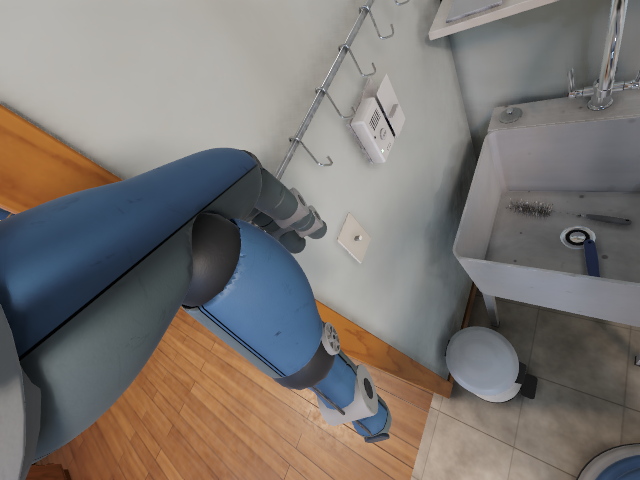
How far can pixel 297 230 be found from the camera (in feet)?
0.940

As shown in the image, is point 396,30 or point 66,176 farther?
point 396,30

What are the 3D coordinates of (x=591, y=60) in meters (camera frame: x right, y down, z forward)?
(0.757, -0.501, 0.826)

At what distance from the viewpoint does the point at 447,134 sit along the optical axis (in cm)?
101.6

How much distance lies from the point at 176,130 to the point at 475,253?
0.999 meters

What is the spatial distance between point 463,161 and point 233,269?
1277mm

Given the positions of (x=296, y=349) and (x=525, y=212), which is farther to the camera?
(x=525, y=212)

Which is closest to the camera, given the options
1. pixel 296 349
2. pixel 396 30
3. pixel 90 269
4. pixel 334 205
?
pixel 90 269

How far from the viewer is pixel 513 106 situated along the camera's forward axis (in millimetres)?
1006

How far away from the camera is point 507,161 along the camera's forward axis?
1081 mm

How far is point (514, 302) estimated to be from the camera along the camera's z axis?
1477mm

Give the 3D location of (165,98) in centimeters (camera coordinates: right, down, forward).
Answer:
(-17.4, -15.9, 33.3)

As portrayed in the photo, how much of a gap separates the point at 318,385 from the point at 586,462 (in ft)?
5.153

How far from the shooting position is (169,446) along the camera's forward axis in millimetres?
2207

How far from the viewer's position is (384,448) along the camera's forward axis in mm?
1474

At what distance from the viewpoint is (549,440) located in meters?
1.187

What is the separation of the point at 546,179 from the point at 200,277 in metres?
1.320

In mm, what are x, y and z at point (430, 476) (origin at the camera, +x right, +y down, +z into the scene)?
(496, 1061, 1329)

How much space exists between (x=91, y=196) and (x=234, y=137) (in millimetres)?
344

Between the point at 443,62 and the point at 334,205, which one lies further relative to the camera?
the point at 443,62

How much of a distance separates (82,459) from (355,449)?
273.1cm

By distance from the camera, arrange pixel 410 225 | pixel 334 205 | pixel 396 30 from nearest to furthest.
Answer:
pixel 334 205
pixel 396 30
pixel 410 225

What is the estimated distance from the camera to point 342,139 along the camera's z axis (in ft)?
1.913
